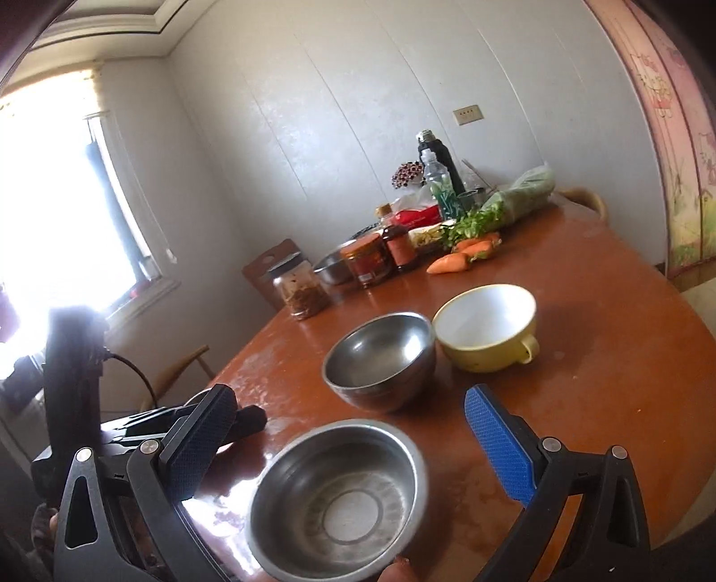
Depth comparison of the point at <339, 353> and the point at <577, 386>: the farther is the point at <339, 353>.
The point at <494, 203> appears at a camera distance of 51.6 centimetres.
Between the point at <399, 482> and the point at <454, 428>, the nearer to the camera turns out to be the point at <399, 482>.
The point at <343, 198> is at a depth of 133.8 centimetres.
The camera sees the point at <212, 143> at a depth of 136.2 centimetres.
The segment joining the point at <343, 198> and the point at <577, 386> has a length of 134.1 centimetres.
